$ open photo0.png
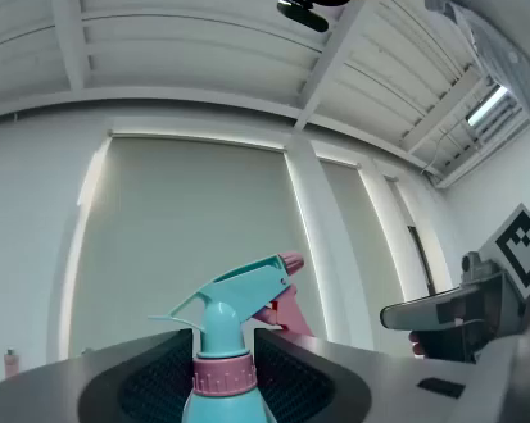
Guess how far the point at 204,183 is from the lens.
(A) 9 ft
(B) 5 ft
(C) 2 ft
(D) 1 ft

(B) 5 ft

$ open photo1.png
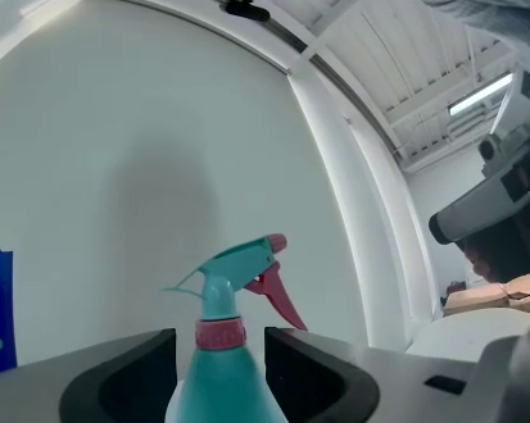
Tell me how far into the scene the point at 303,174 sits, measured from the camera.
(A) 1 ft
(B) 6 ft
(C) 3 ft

(C) 3 ft

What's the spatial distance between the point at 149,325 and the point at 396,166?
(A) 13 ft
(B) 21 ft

(A) 13 ft

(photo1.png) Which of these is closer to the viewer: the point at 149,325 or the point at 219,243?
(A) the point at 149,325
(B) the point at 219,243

(A) the point at 149,325

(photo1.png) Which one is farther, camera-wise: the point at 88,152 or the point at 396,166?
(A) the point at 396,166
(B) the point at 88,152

(A) the point at 396,166

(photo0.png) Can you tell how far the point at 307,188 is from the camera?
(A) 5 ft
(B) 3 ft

(A) 5 ft

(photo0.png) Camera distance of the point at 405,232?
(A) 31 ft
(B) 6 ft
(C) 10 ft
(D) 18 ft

(B) 6 ft

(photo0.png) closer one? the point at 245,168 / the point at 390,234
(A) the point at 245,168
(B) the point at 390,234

(A) the point at 245,168

